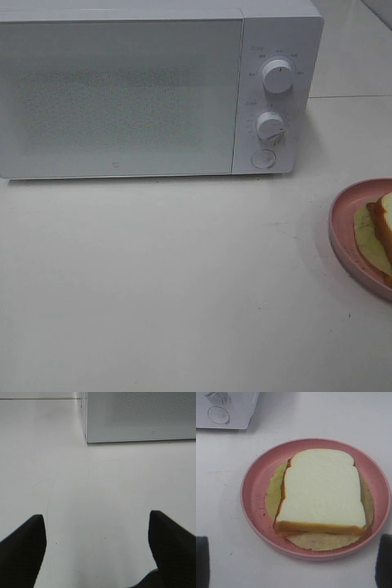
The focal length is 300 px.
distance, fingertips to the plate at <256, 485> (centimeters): 34
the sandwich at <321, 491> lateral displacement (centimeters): right by 4
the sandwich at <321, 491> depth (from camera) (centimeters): 40
